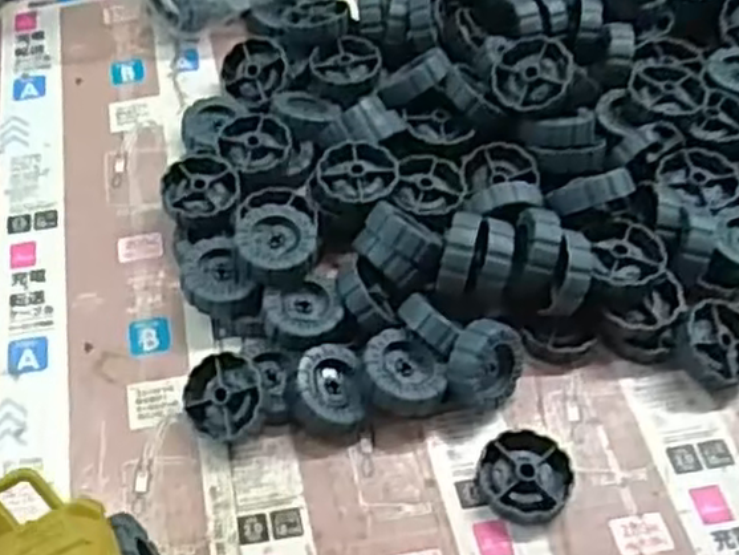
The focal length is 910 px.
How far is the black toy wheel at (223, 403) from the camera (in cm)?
40.2
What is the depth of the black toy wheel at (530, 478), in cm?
38.6
